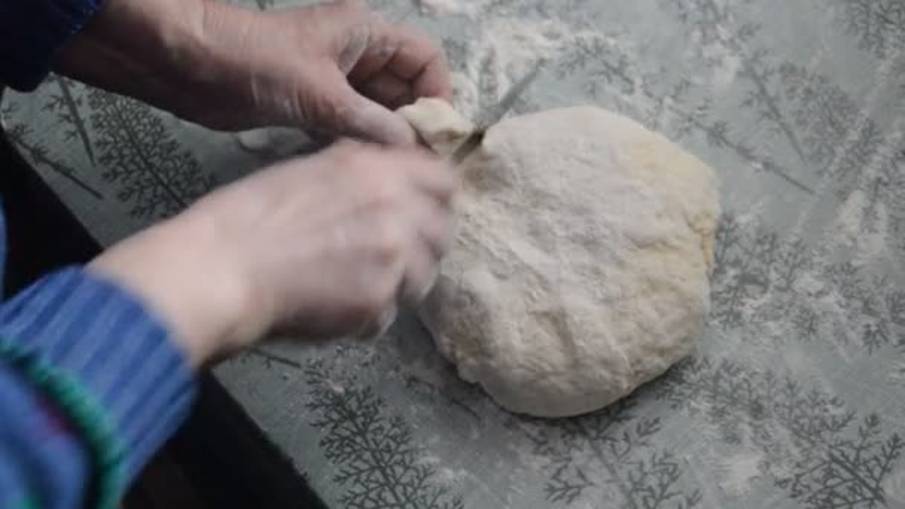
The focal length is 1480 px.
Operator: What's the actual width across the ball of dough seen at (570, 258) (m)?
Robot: 0.167m.
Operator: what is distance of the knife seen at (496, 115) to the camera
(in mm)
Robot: 895mm.
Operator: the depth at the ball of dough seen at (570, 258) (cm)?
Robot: 80.2cm.
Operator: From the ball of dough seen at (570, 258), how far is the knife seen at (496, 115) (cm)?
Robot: 13.2cm.
